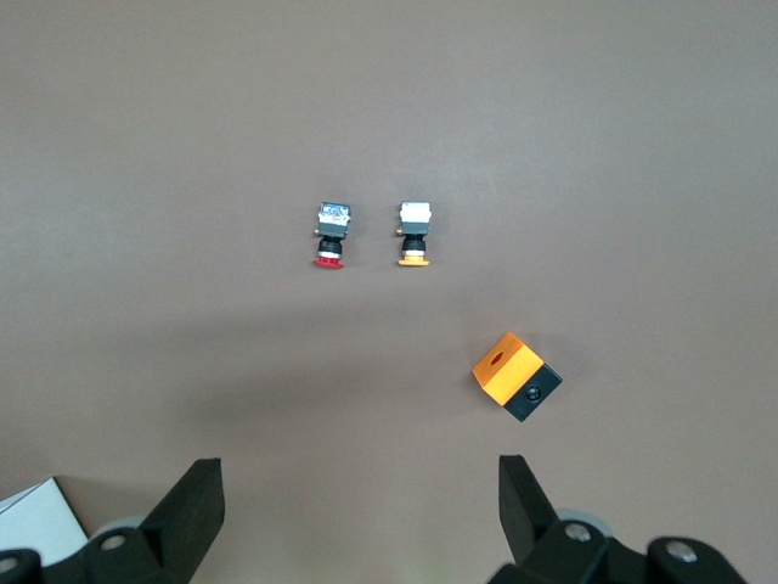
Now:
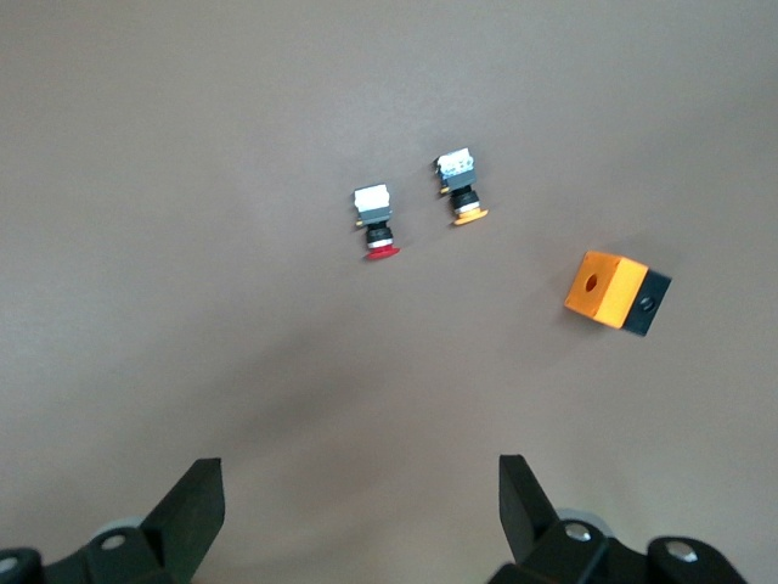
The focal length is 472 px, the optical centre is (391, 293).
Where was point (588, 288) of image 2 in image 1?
[492, 363]
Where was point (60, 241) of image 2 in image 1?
[71, 152]
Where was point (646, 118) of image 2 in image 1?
[598, 237]
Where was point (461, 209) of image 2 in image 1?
[407, 252]
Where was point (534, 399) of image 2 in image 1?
[416, 444]
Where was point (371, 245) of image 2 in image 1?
[320, 253]
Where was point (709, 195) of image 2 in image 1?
[634, 324]
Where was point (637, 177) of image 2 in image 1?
[574, 284]
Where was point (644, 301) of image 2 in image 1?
[532, 390]
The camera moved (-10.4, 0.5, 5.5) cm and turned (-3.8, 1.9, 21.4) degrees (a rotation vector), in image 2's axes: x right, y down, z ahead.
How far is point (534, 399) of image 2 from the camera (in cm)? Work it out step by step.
In image 1: (416, 444)
Lens distortion: small
With the camera's turn undone = (416, 444) rotated by (3.8, -1.9, -21.4) degrees = (447, 394)
Disparity in x = 447 − 534 = -87 px
Pixels from centre = 447 − 391 = 56 px
Depth = (focal length × move right − pixels from centre × move ahead) / disparity = (472 × (-10.4) − 56 × 5.5) / (-87) = (-4908.8 − 308) / (-87) = -5216.8 / (-87) = 60.0 cm
